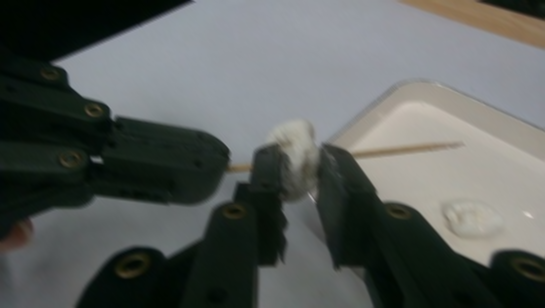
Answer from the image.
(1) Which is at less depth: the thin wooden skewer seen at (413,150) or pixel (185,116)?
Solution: the thin wooden skewer seen at (413,150)
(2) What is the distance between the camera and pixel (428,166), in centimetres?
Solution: 20.0 cm
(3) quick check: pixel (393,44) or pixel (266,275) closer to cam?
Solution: pixel (266,275)
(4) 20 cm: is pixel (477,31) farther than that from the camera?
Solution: yes
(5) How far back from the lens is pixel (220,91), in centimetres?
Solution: 27.0 cm
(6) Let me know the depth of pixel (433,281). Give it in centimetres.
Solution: 4.7 cm
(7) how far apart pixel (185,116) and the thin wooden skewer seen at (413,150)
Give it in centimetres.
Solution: 19.2 cm
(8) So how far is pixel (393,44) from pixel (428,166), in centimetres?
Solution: 15.4 cm
